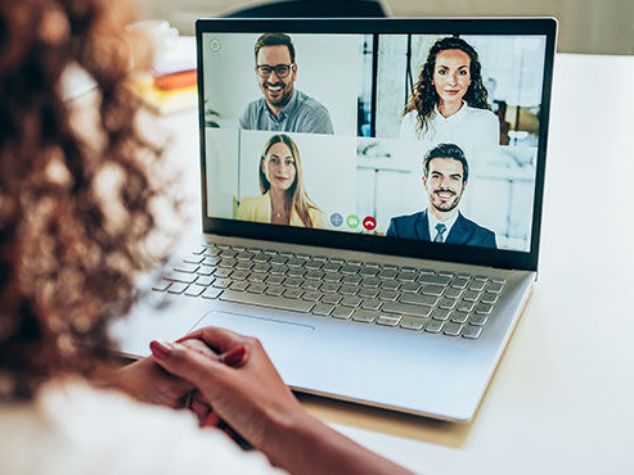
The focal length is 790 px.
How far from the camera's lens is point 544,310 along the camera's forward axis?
888 mm

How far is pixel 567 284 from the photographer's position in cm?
95

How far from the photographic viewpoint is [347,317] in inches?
33.0

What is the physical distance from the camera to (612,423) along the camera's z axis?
0.68 meters

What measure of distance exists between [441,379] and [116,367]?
1.05 ft

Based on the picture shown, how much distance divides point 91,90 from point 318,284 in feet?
1.71

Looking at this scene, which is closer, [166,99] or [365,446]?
[365,446]

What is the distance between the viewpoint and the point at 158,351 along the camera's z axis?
712 millimetres

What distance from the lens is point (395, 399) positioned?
2.27 feet

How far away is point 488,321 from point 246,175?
386 mm

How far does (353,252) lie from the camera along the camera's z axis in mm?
1020

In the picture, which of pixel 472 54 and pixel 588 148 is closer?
pixel 472 54

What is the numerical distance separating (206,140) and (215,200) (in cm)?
8

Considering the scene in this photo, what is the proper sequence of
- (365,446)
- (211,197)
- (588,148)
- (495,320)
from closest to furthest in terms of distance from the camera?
(365,446) < (495,320) < (211,197) < (588,148)

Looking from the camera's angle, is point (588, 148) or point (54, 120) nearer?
point (54, 120)

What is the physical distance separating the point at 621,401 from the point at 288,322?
1.07ft

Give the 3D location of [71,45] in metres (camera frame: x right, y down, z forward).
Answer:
(-0.12, -0.09, 0.38)

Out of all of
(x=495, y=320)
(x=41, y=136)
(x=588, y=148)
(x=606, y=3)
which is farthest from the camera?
(x=606, y=3)

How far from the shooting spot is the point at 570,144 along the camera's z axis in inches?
57.7

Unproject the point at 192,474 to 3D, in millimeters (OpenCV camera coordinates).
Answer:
(-66, 125, 412)

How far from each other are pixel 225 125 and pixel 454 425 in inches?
21.0

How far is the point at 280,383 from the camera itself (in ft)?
2.28

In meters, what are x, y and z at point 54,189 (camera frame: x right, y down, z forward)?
(-0.13, -0.02, 0.39)
